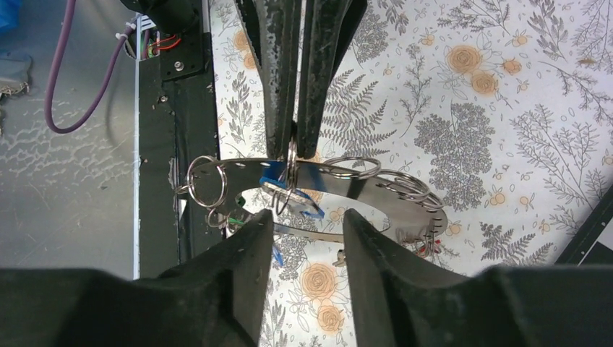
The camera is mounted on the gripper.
> Depth of the spot at 447,170 from the viewer?
~36.2 cm.
> What's the straight distance from the spot at 447,170 over to the spot at 508,139?
~7.7 cm.
> How far would I have to move to get from the spot at 104,56 to the spot at 189,203 in a straight line?
~31.1 cm.
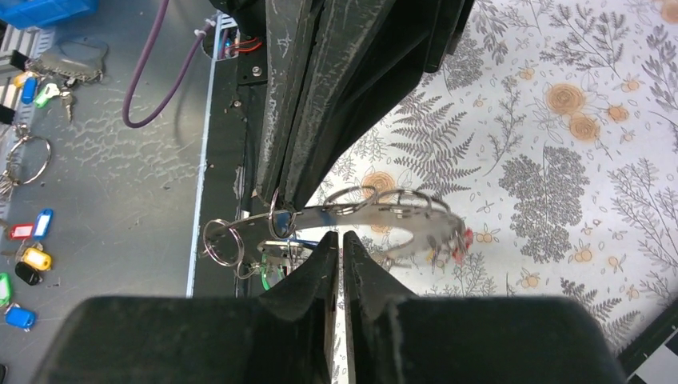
> Depth of the spot at 380,62 from the viewer?
~11.6 cm.
> What's the straight distance from the spot at 245,289 over to the spot at 31,305?
~32.9 cm.
> How far would I have to move to get from the spot at 380,62 to the spot at 245,174 in a straight line?
~37.3 cm.
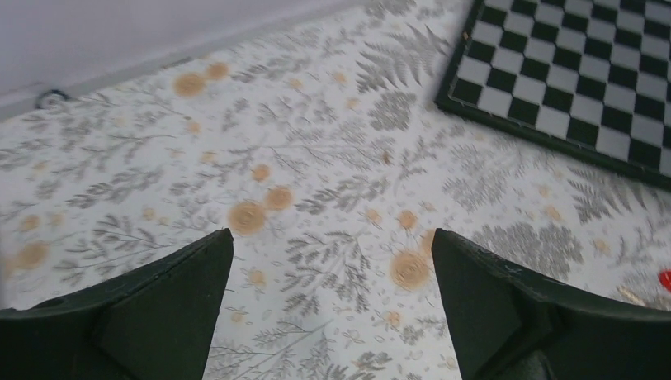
> Depth of the spot at 495,362 from the viewer?
~9.1 cm.
> What's the straight distance from the spot at 107,254 over to the spot at 495,362?
~39.5 cm.
> How far would I have to move to get from the spot at 441,311 to the spot at 394,94 in a straight line?
~26.8 cm.
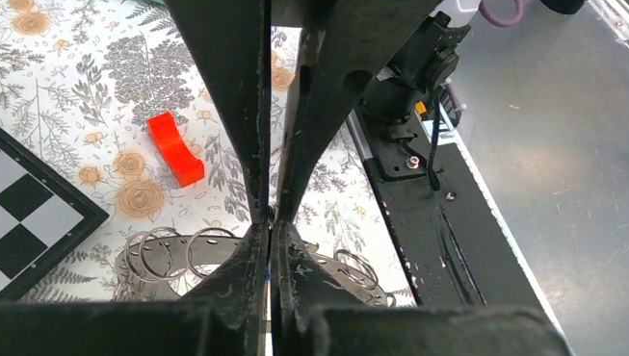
> Depth of the spot at 480,57 from the viewer?
~60.0 cm.
> What's the straight distance from the spot at 480,57 over to the spot at 266,96?
~57.2 cm.
> How far would I have to move to get from the spot at 496,54 to the spot at 514,182 in a straight line?
~21.9 cm.
